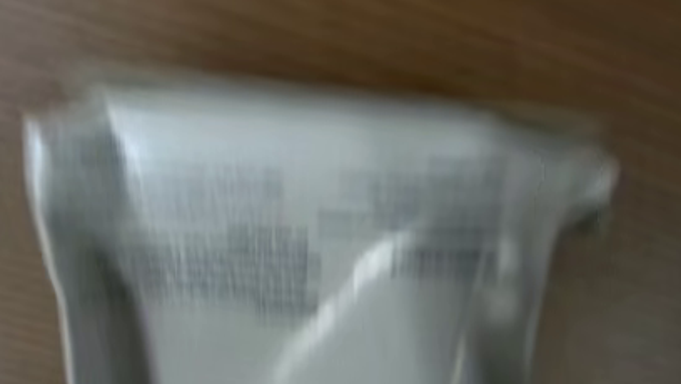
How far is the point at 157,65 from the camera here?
0.088 meters

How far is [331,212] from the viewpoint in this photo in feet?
0.259

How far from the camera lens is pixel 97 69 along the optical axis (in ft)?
0.287

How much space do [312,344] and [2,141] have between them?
62 mm

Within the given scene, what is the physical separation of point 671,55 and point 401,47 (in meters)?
0.047

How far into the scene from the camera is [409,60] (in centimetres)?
9.3

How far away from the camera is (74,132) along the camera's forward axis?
0.269 feet

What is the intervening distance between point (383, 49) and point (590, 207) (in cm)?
4.5

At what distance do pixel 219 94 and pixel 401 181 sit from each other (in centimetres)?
3.2

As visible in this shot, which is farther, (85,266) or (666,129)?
(666,129)

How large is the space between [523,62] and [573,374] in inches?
2.29

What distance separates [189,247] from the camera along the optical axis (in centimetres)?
7.6

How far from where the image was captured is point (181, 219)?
76mm

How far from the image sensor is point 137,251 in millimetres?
76

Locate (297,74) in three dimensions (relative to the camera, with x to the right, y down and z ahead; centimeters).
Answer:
(-0.7, -1.9, 9.1)

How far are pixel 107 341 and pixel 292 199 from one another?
0.110ft

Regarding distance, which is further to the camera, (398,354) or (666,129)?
(666,129)

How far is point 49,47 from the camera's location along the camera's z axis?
0.283 ft

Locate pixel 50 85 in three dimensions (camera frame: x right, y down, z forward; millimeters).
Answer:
(-48, -17, 87)

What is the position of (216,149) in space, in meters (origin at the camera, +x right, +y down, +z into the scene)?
(-0.018, -0.006, 0.079)
